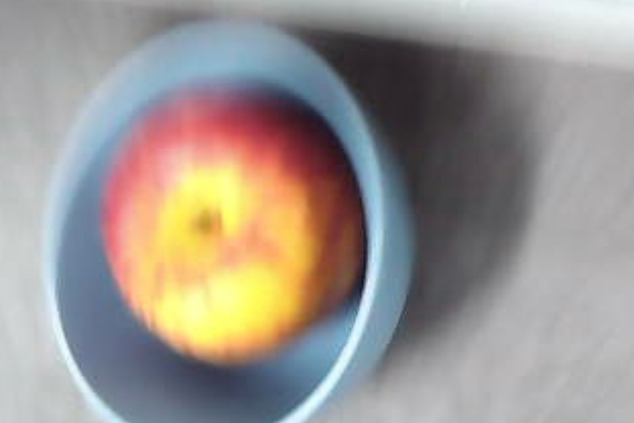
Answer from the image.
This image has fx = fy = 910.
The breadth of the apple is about 7.5cm.
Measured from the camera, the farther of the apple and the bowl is the bowl.
